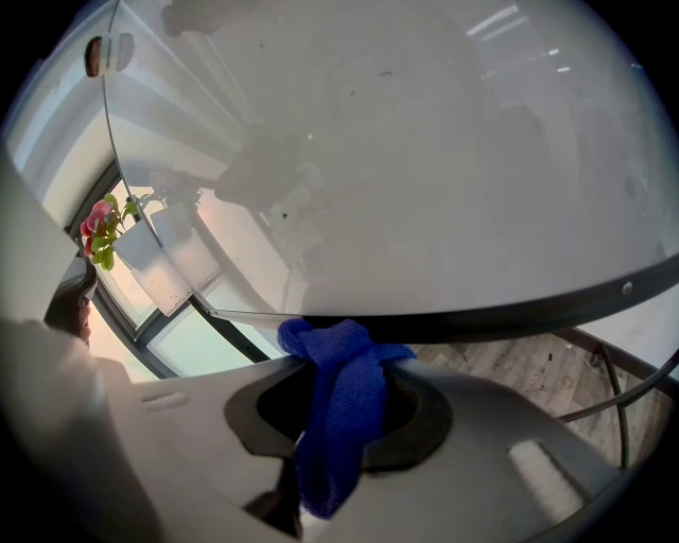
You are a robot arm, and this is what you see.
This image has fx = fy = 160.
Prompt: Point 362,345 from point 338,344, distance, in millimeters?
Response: approx. 13 millimeters

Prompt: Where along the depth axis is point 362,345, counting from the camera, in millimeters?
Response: approx. 86 millimeters

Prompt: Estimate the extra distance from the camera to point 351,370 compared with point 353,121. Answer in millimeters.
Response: approx. 42 millimeters

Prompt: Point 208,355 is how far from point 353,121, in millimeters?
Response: approx. 1251 millimeters

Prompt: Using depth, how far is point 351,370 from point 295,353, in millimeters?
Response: approx. 37 millimeters

